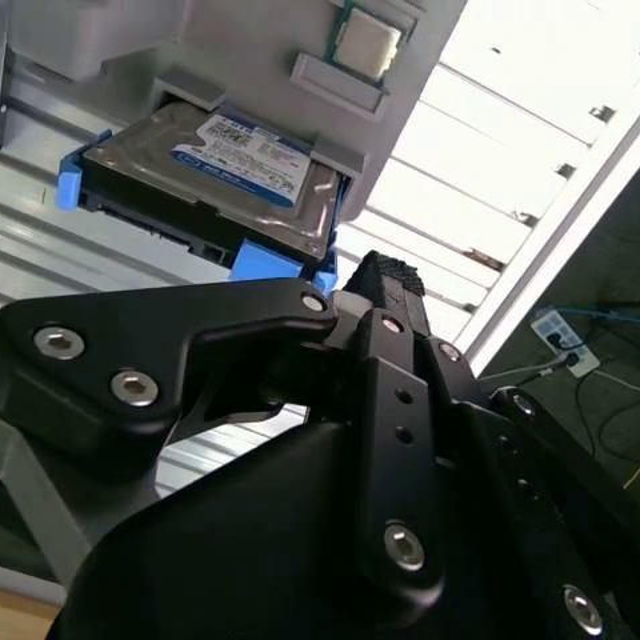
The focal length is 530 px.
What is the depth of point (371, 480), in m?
0.071
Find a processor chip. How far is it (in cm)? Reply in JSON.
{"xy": [367, 48], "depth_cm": 30.1}
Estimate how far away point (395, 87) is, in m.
0.318
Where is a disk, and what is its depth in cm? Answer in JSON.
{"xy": [215, 167], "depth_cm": 24.2}
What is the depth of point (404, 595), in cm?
5.8
